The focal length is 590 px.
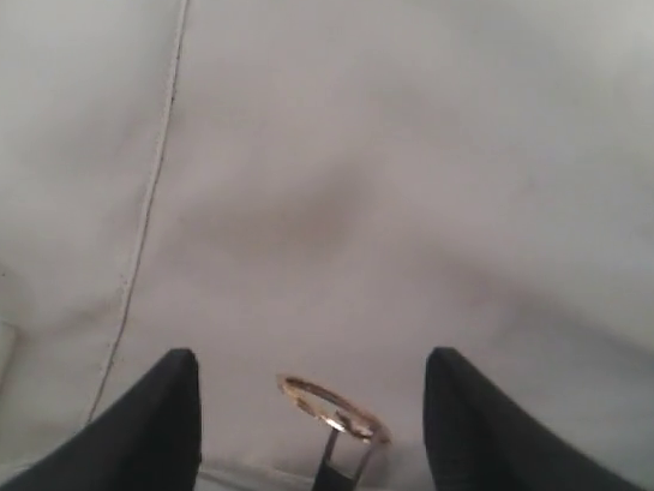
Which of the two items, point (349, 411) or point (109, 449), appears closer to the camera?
point (109, 449)

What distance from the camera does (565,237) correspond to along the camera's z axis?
210 millimetres

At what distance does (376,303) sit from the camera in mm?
203

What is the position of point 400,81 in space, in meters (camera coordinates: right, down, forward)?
(0.027, -0.060, 0.215)

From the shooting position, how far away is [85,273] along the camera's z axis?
7.91 inches

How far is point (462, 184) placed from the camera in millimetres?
211

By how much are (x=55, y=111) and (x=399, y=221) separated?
128 mm

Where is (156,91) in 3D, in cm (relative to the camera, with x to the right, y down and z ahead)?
(-6.2, -5.5, 21.1)

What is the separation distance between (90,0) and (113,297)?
0.108m

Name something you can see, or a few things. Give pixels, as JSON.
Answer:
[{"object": "gold ring", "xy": [330, 409]}]

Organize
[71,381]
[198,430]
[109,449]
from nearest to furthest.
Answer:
1. [109,449]
2. [198,430]
3. [71,381]

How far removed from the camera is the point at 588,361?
0.205 metres

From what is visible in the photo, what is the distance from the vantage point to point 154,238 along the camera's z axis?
20.4 centimetres

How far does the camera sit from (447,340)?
7.99 inches

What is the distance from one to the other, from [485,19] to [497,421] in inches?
6.89

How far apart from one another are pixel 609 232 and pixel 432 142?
0.069 metres

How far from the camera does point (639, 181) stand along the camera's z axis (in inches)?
8.50

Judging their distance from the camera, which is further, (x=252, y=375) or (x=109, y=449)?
(x=252, y=375)
